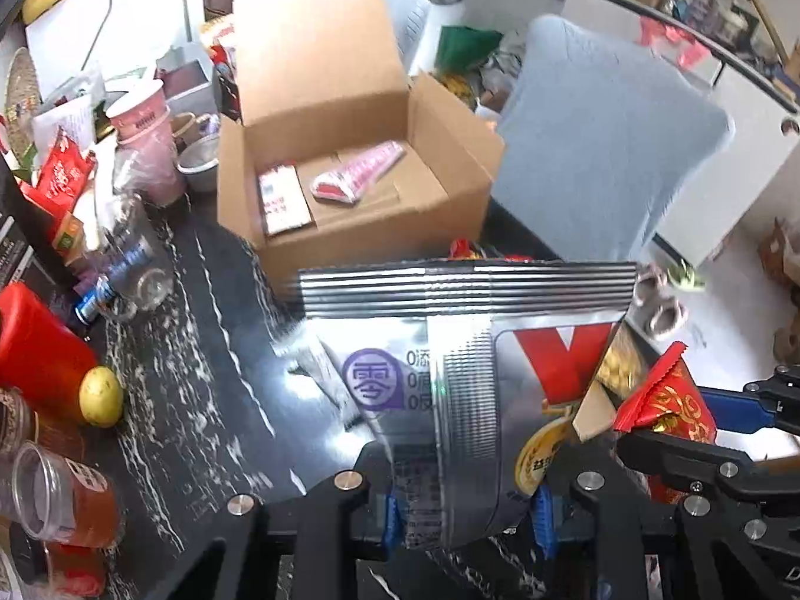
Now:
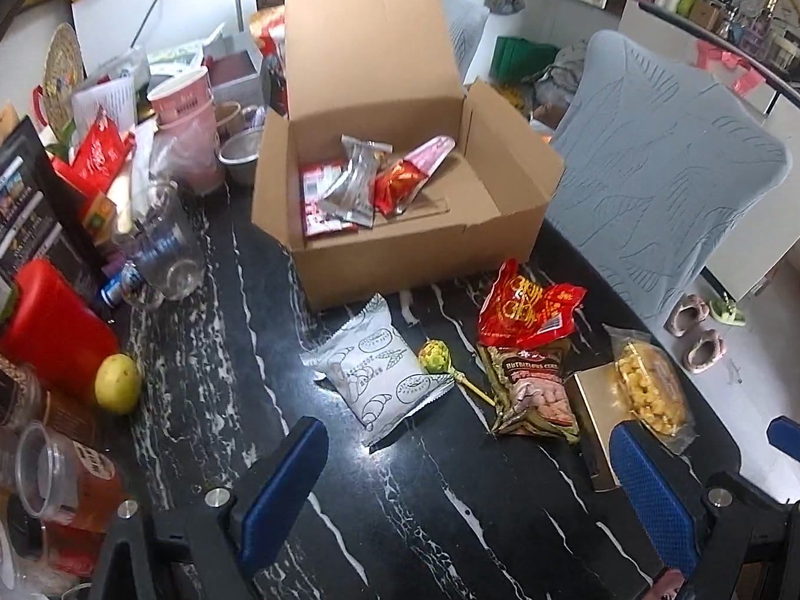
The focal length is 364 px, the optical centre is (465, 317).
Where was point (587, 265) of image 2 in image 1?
[536, 239]
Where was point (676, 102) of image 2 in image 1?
[617, 79]
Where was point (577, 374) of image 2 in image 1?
hidden
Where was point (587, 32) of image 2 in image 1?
[530, 17]
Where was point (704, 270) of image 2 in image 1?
[656, 238]
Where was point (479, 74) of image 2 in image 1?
[423, 66]
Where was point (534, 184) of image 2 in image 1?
[479, 166]
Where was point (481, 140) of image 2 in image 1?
[427, 130]
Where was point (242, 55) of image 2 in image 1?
[194, 66]
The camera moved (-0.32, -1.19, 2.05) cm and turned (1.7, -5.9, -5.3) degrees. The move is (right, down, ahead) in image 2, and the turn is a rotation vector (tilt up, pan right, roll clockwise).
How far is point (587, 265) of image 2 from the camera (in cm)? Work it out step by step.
Match in image 1: (536, 239)
Lens distortion: small
Corrected for the turn = (536, 239) rotated by (-1.7, 5.9, 5.3) degrees = (582, 257)
Parallax in y = 257 − 265 = -8 px, too small to triangulate
Depth ≈ 40.1 cm
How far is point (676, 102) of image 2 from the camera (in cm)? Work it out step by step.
Match in image 1: (617, 79)
Lens distortion: too large to triangulate
Depth ≈ 48.9 cm
